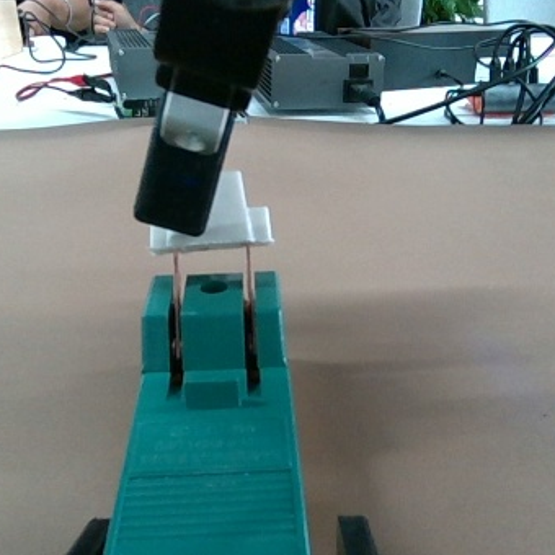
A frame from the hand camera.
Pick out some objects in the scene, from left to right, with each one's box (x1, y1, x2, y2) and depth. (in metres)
1. gray power supply box: [106, 29, 163, 114], 0.663 m
2. gray power supply box: [255, 34, 385, 111], 0.626 m

